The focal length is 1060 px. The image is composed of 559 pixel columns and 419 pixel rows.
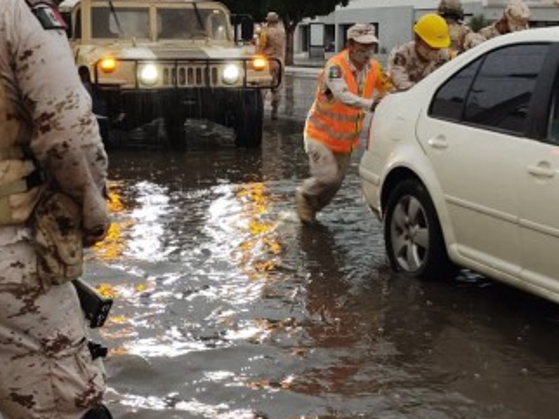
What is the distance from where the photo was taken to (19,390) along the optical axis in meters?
2.38

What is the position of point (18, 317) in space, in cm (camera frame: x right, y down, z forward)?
(-57, 23, 234)

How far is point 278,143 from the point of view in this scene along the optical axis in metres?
13.3

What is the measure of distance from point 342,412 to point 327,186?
143 inches

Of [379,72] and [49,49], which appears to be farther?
[379,72]

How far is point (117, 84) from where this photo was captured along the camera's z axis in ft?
38.7

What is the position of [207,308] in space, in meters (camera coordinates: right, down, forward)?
(-0.37, 0.51, 5.51)

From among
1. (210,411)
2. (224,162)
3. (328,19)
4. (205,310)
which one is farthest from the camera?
(328,19)

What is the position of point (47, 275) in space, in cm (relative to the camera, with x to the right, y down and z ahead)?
(-51, 14, 237)

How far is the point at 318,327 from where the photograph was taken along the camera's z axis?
5.18m

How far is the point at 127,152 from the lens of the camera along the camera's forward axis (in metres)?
12.3

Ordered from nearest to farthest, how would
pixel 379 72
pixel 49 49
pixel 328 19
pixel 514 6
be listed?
pixel 49 49 < pixel 379 72 < pixel 514 6 < pixel 328 19

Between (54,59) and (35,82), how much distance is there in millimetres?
64

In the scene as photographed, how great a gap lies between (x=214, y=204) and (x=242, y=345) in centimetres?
382

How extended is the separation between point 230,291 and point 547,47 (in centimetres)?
215

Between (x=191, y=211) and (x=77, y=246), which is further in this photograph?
(x=191, y=211)

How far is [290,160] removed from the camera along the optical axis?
37.8 ft

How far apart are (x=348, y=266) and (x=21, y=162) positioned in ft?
13.8

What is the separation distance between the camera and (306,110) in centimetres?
1852

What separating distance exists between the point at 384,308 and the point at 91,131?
3.35 meters

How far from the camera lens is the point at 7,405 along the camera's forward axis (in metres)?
2.41

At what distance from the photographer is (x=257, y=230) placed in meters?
7.54

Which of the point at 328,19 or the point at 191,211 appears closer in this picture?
the point at 191,211
